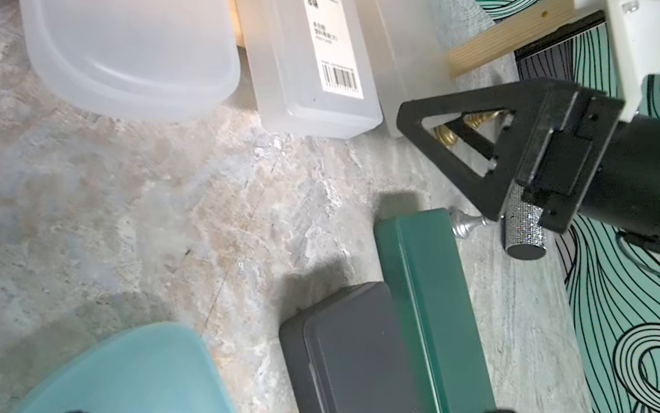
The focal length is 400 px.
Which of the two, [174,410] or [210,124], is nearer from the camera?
[174,410]

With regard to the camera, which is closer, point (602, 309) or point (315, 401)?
point (315, 401)

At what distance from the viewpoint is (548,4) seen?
0.908ft

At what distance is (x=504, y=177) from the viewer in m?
0.213

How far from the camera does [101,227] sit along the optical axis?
0.147 meters

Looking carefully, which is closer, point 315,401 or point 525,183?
point 315,401

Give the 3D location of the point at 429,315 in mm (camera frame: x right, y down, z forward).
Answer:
(62, 66, 269)

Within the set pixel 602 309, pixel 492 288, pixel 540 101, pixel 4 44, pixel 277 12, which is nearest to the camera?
pixel 4 44

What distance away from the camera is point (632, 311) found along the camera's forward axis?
2.104 feet

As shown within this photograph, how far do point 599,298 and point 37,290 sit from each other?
0.748 m

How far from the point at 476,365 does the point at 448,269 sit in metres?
0.066

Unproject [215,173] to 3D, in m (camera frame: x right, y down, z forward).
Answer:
(-0.058, -0.015, 0.193)

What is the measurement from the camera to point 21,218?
0.418 ft

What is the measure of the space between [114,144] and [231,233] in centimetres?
6.5

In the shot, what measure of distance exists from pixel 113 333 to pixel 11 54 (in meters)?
0.103

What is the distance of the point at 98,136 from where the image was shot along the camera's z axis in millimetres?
153

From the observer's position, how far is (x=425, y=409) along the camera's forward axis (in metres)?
0.255

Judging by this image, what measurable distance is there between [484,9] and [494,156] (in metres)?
0.496

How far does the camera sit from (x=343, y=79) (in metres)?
0.201

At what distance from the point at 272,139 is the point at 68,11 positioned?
12.5 centimetres

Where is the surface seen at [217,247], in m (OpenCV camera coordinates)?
(-0.054, 0.018, 0.185)

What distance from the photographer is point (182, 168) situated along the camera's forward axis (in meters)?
0.180

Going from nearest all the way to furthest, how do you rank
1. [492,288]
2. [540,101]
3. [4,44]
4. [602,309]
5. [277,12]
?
[4,44], [277,12], [540,101], [492,288], [602,309]
